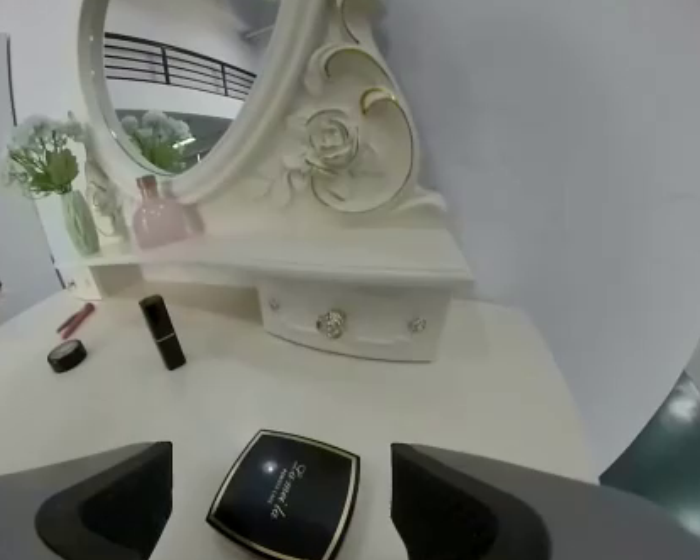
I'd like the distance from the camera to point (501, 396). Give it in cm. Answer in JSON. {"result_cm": 18.5}
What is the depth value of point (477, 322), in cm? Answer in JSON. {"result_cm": 28.2}
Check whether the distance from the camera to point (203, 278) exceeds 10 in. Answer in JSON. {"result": true}
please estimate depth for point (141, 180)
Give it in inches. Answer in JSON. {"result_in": 11.0}
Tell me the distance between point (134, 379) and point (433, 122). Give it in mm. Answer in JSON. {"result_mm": 400}
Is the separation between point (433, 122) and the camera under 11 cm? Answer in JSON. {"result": false}
